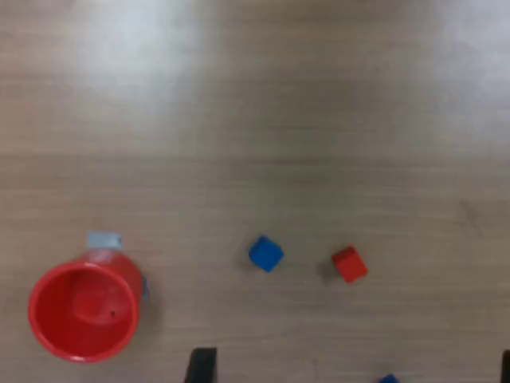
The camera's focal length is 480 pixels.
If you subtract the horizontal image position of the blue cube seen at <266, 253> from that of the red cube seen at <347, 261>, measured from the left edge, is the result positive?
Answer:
yes
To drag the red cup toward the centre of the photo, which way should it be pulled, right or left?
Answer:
right
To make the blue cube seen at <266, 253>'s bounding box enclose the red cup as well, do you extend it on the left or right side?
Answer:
left
